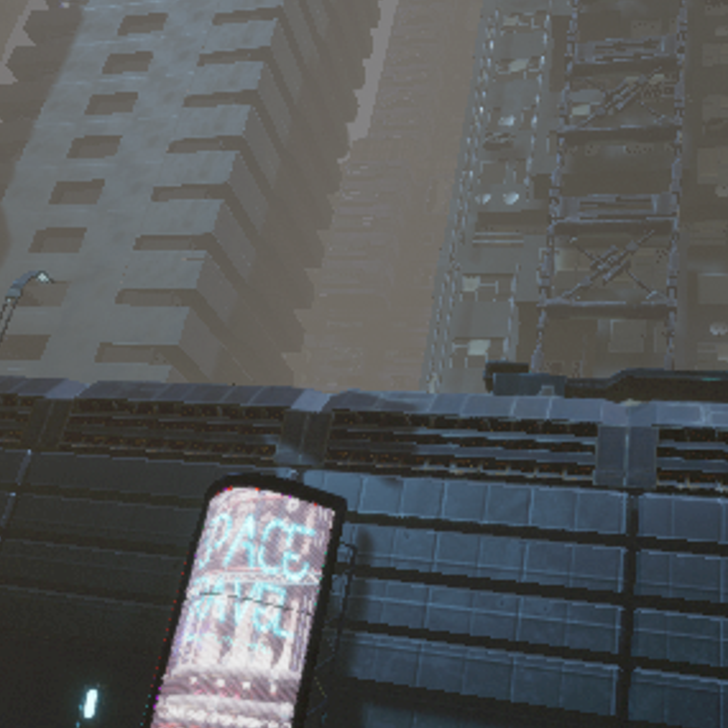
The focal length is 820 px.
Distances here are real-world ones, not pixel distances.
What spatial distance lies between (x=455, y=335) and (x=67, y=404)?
1795cm

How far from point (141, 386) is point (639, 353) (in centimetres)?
1780

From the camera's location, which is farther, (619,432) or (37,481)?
(37,481)

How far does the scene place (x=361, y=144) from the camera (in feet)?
267

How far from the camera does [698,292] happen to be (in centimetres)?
3076

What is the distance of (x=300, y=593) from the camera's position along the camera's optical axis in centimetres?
1391

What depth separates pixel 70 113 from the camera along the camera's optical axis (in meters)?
46.1

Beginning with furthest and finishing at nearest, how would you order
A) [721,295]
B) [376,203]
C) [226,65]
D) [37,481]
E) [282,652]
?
[376,203] → [226,65] → [721,295] → [37,481] → [282,652]

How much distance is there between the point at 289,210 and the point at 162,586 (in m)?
34.8

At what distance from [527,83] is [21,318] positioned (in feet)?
85.2

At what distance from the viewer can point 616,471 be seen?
1385 centimetres

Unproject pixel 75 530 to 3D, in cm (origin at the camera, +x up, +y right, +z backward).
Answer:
(-328, -562, -1580)

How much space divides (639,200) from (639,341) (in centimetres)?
542

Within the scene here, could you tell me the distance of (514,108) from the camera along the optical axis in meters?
37.7

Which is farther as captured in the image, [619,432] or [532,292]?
[532,292]

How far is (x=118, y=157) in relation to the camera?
43222 mm

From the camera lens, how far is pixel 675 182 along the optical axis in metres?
29.9

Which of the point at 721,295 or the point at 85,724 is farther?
the point at 721,295

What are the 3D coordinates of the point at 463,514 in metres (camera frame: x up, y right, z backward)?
(-2.63, 1.72, -13.84)

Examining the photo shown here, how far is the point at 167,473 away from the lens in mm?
15878

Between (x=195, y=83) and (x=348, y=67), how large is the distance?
1578 cm

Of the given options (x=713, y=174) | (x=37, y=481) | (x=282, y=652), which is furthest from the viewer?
(x=713, y=174)

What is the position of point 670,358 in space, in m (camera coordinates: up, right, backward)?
(0.08, 10.05, -26.70)
